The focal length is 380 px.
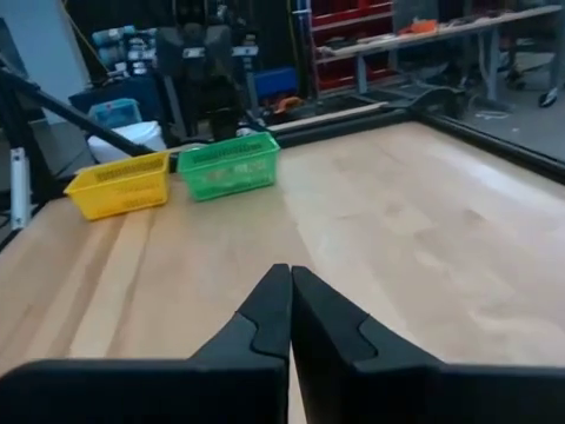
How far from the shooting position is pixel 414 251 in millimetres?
378

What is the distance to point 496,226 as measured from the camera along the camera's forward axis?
1.290ft

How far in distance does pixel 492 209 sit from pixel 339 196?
0.578ft

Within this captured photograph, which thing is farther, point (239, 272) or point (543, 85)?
point (543, 85)

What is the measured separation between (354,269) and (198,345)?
15.9 cm

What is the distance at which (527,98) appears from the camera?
3.514m

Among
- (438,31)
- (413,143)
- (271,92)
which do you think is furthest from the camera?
(271,92)

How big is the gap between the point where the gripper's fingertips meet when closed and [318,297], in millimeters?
26

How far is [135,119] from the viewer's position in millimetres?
2462

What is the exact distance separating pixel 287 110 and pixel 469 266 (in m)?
1.959

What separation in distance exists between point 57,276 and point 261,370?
49.3 centimetres

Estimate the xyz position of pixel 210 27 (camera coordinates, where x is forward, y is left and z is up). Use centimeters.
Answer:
(50.0, 9.6, 24.3)

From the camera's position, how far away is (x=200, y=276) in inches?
15.60

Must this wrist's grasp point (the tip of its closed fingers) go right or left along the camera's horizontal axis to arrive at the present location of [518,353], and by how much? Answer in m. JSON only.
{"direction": "right", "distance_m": 0.151}

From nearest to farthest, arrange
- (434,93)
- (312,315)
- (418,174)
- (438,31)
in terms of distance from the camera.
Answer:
(312,315) → (418,174) → (434,93) → (438,31)

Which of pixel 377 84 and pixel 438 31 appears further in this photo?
pixel 377 84

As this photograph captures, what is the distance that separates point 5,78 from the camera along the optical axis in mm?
600

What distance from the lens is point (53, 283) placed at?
0.430m

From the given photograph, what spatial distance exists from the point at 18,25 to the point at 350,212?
543.7 centimetres

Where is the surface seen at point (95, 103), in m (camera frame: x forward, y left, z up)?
(2.458, 1.240, 0.723)

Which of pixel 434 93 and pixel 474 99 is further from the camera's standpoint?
pixel 474 99

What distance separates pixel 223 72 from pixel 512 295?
1.321ft

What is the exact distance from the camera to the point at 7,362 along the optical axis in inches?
12.62

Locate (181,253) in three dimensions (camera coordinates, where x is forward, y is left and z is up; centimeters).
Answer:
(44.4, 11.9, -4.9)

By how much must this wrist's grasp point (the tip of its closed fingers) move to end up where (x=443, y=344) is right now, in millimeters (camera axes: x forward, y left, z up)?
(165, -109, -74)

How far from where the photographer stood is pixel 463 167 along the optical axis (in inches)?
20.93

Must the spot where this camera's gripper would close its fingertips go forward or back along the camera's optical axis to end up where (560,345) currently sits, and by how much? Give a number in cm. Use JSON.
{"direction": "forward", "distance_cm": 15.1}
